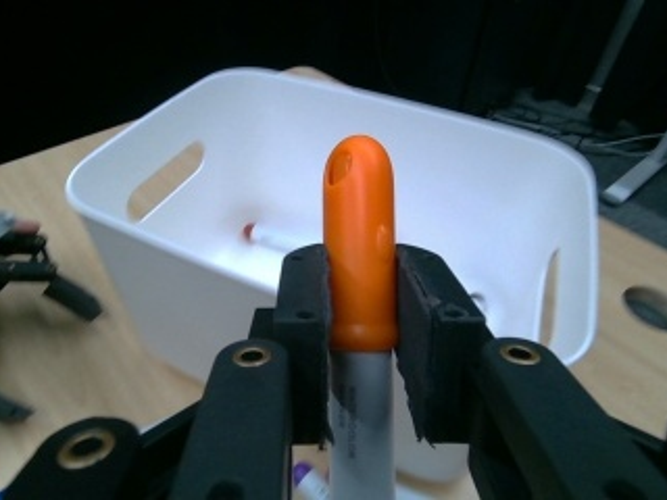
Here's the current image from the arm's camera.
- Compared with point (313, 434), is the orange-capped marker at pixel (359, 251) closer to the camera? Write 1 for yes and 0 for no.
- 0
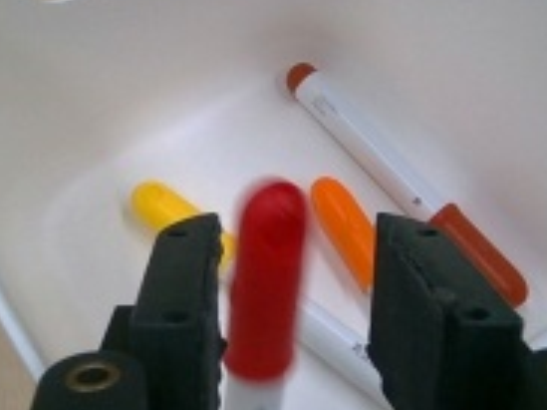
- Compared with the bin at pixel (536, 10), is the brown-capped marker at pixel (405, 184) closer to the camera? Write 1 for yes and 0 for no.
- 0
